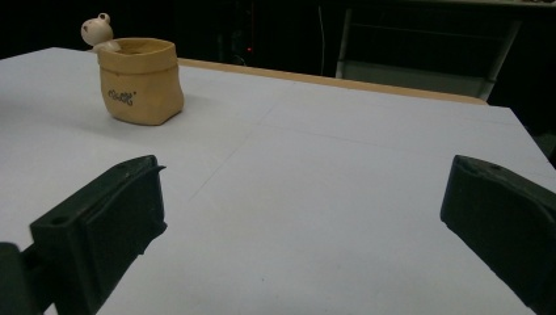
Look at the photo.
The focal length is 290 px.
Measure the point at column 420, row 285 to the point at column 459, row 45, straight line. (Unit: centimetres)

158.2 centimetres

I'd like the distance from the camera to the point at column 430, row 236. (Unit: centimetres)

19.3 centimetres

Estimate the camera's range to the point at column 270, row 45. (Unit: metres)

1.879 metres

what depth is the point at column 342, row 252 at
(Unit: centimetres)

18.1 centimetres

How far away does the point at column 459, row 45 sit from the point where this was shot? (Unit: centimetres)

137.3 centimetres

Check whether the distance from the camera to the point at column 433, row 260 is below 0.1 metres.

nope

